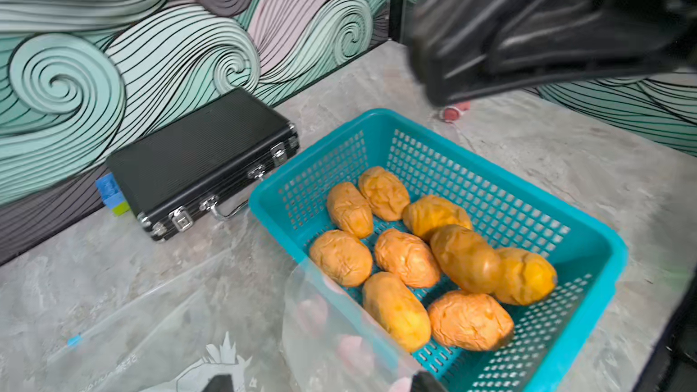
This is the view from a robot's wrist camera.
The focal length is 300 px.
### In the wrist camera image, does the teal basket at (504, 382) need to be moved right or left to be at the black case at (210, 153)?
left

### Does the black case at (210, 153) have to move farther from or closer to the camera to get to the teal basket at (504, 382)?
closer

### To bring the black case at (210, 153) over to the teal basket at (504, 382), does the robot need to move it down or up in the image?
down

